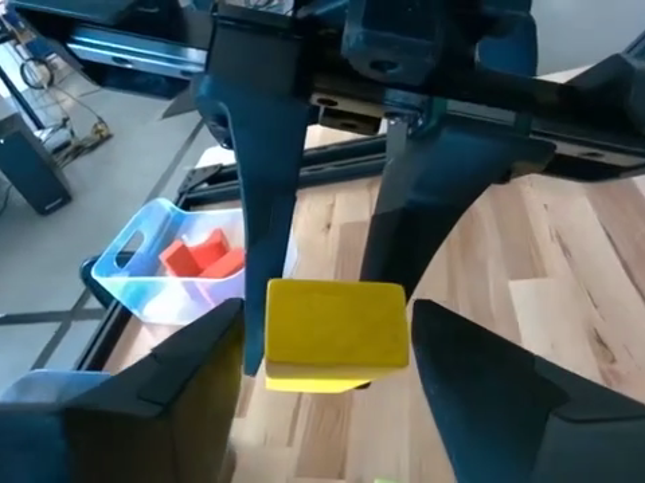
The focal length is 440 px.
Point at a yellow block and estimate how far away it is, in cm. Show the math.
Pixel: (336, 321)
Edges: (267, 334), (409, 339)
Apparent span = sqrt((409 - 267)**2 + (339 - 334)**2) = 142 px
True span ~ 3.2 cm
Distance from the camera = focal length * true span / apparent span = 440 * 3.2 / 142 = 9.9 cm
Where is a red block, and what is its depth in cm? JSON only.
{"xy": [178, 259], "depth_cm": 47.6}
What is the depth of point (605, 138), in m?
0.110
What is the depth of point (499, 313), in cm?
36.0
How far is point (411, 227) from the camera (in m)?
0.124
